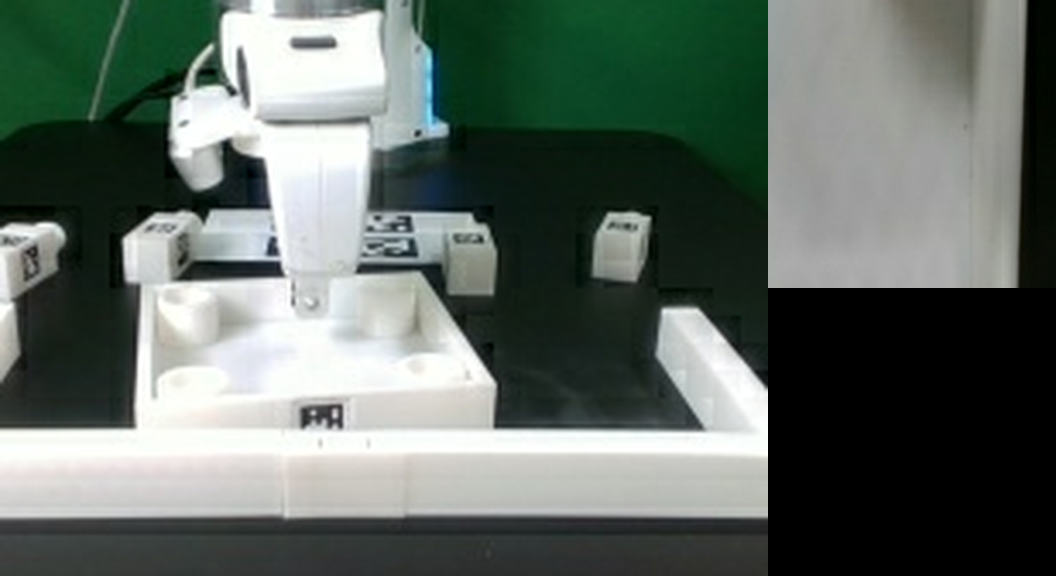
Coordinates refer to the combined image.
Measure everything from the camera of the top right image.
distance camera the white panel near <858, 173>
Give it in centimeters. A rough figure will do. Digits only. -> 10
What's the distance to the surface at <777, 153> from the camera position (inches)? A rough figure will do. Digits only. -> 4
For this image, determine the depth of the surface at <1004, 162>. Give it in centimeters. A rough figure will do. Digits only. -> 10
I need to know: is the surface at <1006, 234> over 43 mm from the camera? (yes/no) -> yes
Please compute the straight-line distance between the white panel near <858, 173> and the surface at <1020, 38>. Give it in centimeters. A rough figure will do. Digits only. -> 5
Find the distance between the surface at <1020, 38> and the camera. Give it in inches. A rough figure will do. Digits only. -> 4
